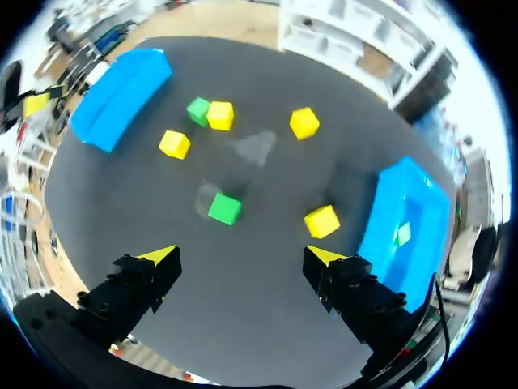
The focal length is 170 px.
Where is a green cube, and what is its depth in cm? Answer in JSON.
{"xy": [225, 208], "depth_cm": 19.3}
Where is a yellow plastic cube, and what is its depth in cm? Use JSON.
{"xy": [220, 115], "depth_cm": 22.3}
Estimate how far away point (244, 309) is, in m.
0.19
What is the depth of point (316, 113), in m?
0.25
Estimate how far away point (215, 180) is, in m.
0.23
